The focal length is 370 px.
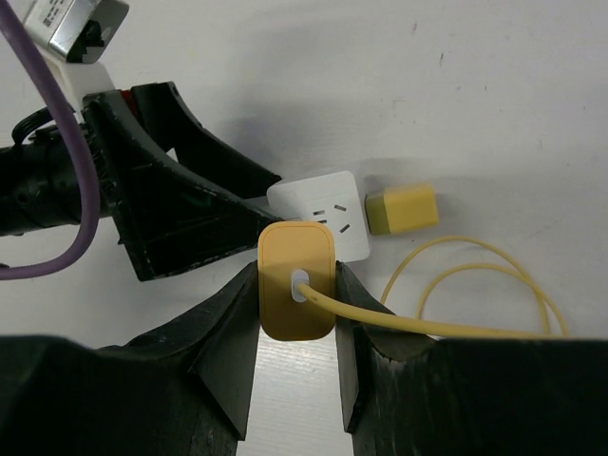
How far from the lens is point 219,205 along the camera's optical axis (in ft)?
0.69

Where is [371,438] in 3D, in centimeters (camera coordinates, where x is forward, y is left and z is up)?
(7.3, -1.2, -4.2)

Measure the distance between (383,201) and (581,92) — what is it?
177mm

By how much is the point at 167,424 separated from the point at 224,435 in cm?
3.6

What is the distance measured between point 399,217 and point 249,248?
0.10 meters

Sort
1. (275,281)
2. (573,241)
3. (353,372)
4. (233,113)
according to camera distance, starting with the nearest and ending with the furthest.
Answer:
(353,372) → (275,281) → (573,241) → (233,113)

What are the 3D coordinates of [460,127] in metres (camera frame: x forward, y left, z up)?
(0.294, -0.118, 0.078)

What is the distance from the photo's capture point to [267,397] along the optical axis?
318mm

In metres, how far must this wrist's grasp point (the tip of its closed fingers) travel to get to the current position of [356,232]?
0.10

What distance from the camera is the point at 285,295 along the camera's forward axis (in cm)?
13.6

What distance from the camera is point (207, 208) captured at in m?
0.21

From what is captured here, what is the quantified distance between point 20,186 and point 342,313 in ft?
0.73

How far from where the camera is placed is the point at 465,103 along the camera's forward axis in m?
0.29

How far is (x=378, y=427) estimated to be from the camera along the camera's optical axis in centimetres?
6.6

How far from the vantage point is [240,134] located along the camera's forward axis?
348mm

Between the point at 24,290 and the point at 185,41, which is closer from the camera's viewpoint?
the point at 185,41

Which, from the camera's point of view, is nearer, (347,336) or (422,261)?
(347,336)

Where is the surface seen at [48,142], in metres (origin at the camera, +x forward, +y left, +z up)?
(0.226, 0.161, 0.051)

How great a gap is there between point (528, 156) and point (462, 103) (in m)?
0.07

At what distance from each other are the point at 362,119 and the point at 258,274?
0.724 feet

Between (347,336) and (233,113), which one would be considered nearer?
(347,336)

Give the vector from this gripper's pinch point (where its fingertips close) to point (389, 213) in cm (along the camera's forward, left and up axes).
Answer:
(9.3, -5.5, 2.7)

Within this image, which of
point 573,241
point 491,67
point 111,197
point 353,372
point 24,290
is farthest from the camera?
point 24,290

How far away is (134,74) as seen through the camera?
0.39m

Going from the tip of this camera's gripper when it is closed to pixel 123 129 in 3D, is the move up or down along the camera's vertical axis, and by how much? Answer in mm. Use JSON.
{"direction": "up", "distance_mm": 65}

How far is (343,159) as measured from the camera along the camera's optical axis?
0.32 metres

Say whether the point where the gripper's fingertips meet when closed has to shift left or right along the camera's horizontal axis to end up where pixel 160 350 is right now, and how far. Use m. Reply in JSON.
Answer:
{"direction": "left", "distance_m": 0.023}
